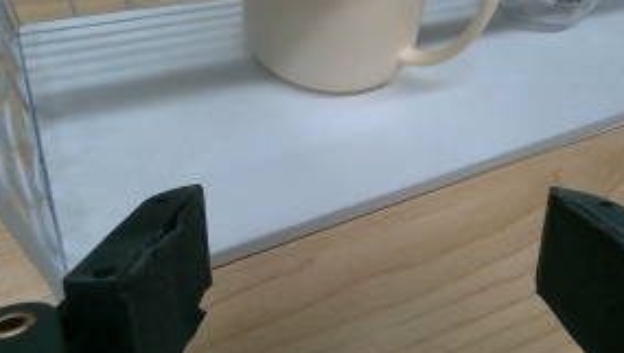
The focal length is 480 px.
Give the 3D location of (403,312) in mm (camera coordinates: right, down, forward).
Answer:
(35, 51, 176)

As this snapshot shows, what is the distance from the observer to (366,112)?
8.64 inches

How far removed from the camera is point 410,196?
0.664 ft

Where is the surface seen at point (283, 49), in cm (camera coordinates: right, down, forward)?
(-1.2, -5.6, 21.1)

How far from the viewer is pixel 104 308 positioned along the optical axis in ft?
0.22

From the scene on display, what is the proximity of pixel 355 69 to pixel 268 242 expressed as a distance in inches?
3.45

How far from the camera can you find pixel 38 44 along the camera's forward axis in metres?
0.22

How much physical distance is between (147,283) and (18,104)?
0.17 meters

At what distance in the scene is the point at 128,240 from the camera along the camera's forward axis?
7.8 cm

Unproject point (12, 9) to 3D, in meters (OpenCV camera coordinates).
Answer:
(-0.143, -0.079, 0.232)

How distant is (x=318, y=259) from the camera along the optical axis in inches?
7.31

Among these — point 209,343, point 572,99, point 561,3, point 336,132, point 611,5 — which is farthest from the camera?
point 611,5

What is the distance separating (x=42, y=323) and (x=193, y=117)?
5.89 inches

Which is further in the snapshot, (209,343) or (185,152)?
(185,152)

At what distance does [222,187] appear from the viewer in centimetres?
18.4

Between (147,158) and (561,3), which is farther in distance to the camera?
(561,3)

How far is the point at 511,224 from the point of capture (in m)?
0.21

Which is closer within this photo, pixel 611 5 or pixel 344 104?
pixel 344 104

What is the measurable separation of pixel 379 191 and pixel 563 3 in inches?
6.68

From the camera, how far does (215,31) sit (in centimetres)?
24.4

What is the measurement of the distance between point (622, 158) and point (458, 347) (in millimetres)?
150

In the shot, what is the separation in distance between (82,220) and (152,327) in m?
0.11

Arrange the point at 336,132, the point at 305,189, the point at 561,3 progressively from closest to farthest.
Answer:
1. the point at 305,189
2. the point at 336,132
3. the point at 561,3
